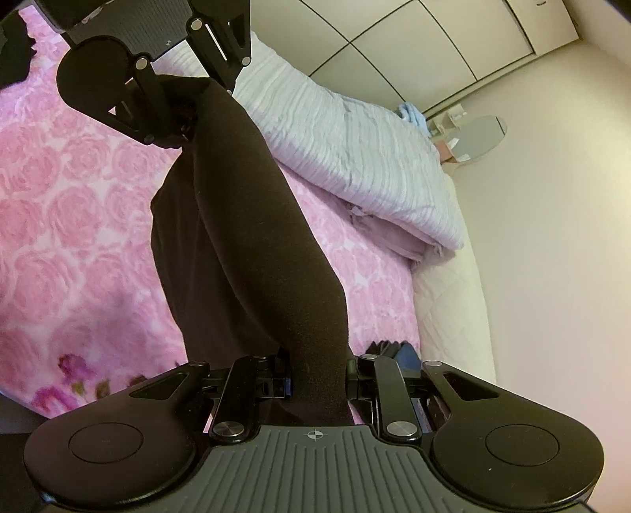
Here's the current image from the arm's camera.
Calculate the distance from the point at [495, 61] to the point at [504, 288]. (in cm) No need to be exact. 161cm.
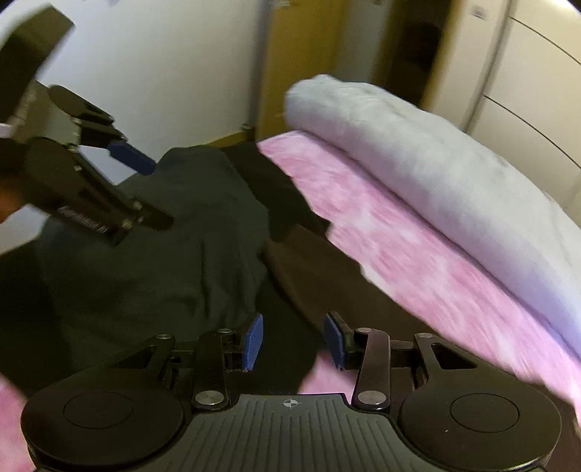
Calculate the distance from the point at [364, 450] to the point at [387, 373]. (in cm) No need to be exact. 3cm.
